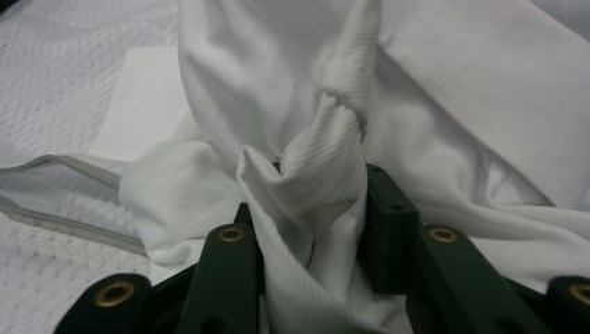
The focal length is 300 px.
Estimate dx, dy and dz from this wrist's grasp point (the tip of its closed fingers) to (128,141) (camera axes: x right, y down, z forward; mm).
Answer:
(-91, -19, 37)

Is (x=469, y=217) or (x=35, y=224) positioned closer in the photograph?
(x=469, y=217)

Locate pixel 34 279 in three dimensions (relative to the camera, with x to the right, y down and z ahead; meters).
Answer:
(-0.103, 0.044, 0.119)

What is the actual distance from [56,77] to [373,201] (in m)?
0.198

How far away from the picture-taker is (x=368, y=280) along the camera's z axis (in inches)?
3.30

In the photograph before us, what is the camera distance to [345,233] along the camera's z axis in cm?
8.2

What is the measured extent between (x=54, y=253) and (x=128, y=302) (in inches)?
3.86

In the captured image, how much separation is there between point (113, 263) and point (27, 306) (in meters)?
0.039

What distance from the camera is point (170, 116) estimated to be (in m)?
0.155

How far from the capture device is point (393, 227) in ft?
0.239

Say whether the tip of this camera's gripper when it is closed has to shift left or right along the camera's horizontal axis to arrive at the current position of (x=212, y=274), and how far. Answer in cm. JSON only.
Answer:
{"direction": "left", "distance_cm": 2.5}

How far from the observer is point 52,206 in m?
0.135

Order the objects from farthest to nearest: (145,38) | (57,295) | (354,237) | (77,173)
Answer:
1. (145,38)
2. (77,173)
3. (57,295)
4. (354,237)

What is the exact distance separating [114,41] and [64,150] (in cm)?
7.9

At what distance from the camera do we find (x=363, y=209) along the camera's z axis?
8.4 cm

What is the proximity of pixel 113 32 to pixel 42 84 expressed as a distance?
0.051m

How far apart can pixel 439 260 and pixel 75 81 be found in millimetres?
204

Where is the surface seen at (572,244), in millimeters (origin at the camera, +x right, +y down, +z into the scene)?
(81, 23, 87)

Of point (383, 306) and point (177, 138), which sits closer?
point (383, 306)

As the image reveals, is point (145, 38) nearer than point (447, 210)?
No

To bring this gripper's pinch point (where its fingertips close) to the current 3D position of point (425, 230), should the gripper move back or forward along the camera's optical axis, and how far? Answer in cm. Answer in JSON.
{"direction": "back", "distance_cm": 4.0}

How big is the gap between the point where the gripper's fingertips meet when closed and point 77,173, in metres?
0.113

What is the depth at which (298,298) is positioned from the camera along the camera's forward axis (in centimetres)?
6.1

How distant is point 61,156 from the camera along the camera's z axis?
5.68 inches

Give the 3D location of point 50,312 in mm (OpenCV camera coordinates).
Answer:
(-90, 54, 112)

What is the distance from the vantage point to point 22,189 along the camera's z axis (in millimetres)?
140

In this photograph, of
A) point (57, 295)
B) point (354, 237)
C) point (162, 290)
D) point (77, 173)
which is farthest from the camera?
point (77, 173)
